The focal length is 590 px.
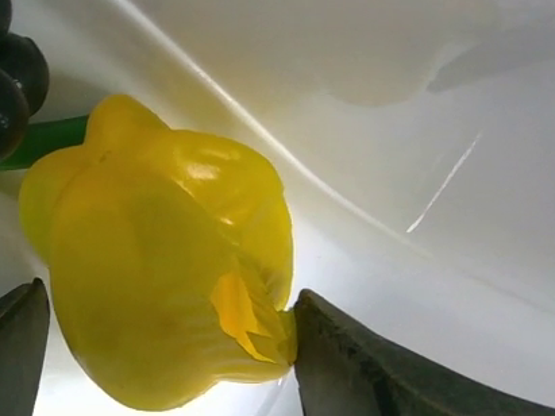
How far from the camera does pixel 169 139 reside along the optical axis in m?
0.107

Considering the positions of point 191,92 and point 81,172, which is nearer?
point 81,172

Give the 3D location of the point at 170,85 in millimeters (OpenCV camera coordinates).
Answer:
(-27, -31, 145)

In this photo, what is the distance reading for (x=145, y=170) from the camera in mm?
102

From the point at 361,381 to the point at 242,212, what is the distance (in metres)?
0.038

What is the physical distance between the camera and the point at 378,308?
239 millimetres

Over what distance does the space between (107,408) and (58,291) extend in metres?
0.081

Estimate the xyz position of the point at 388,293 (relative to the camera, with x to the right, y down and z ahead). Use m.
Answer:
(0.041, 0.033, 0.233)

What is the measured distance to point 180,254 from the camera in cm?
10.6

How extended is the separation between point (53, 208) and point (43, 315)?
0.148 feet

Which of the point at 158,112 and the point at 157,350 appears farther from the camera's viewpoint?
the point at 158,112

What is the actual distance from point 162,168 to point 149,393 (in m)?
0.048

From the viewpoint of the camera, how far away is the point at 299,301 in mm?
141

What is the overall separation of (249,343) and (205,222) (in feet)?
0.091

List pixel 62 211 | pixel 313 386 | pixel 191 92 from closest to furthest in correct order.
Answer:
pixel 62 211 → pixel 313 386 → pixel 191 92

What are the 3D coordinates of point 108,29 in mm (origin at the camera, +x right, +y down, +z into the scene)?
(-38, -40, 128)

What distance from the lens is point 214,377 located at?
0.121 metres

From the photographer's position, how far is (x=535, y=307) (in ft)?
0.525

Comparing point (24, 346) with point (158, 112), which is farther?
point (158, 112)

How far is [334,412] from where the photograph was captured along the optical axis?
111 mm

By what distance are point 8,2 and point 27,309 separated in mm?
65

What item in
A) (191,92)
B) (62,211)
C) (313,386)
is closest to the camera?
(62,211)

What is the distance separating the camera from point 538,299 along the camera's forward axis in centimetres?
15.5
